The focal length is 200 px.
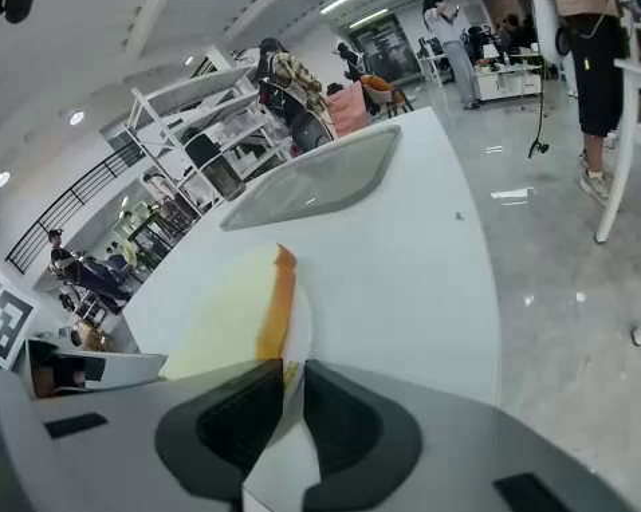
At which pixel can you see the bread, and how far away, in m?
[231,316], 0.125 m

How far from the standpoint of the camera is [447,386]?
76 millimetres

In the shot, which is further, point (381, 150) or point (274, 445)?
point (381, 150)

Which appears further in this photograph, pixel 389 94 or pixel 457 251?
pixel 389 94

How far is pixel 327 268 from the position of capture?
0.169 m

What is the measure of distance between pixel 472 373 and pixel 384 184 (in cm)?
19.6

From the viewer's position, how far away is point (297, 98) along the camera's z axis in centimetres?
128.5

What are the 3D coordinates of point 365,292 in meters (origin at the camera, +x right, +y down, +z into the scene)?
(0.030, 0.025, 0.135)

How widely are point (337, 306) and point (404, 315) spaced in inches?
1.79

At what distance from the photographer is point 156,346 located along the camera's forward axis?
21.1 cm

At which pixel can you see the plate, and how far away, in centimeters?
(299, 337), 12.3 centimeters

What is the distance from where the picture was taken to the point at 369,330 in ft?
0.376

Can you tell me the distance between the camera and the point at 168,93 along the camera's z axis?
1.344m

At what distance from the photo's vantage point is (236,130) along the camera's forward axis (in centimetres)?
216.5

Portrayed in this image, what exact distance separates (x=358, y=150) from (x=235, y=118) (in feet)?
8.602

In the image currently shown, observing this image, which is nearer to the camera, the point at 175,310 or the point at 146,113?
the point at 175,310

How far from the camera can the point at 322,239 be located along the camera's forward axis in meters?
0.202

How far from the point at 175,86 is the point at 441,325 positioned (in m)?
2.602

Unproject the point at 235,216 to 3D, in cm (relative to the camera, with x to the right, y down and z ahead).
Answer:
(-18.0, -8.6, 40.3)
